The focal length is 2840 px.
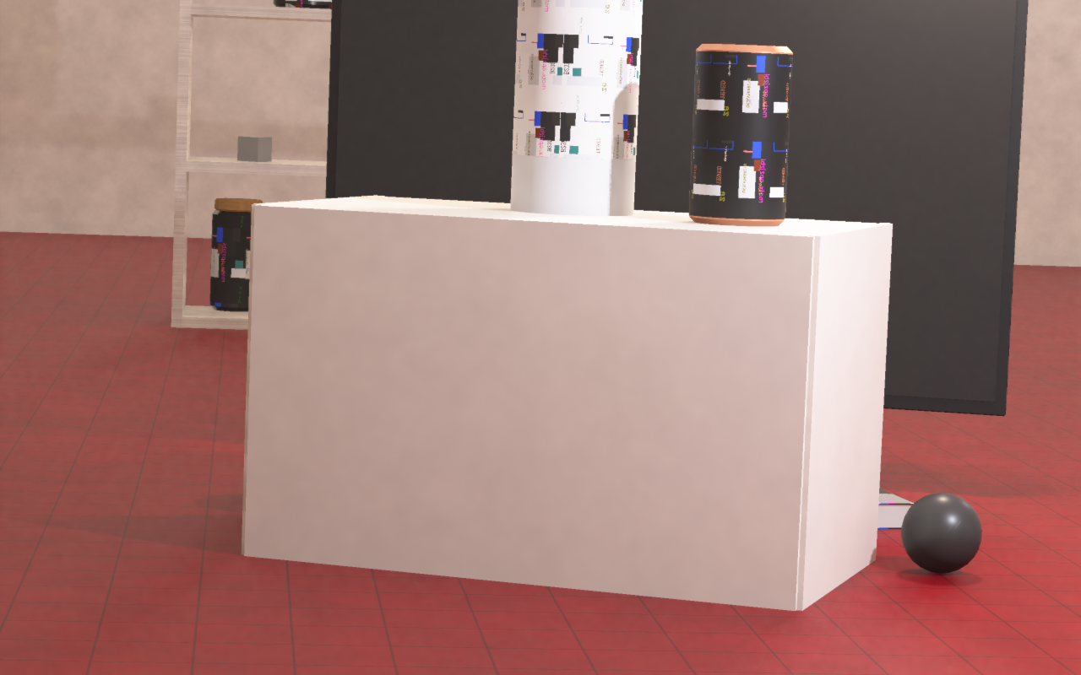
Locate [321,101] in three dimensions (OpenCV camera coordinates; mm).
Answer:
(-427, -460, 5525)

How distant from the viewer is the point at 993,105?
236.1 cm

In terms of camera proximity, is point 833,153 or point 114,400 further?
point 114,400

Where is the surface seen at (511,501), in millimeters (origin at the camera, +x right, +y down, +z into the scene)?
(-20, 110, 1898)

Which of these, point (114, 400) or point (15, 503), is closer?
point (15, 503)

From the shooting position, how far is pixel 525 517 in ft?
6.219

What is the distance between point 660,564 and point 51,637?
41.9cm

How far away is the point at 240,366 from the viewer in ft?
10.495

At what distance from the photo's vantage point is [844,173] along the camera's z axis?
2394 mm

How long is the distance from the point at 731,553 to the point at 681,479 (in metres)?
0.058

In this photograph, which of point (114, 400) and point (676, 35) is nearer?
point (676, 35)

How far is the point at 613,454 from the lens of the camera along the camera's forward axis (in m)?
1.872

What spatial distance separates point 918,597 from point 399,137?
0.772 metres

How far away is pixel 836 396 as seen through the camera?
189.5cm

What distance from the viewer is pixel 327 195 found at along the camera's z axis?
8.204 ft

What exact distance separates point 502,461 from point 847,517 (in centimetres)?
24.6

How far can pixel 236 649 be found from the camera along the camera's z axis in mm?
1651
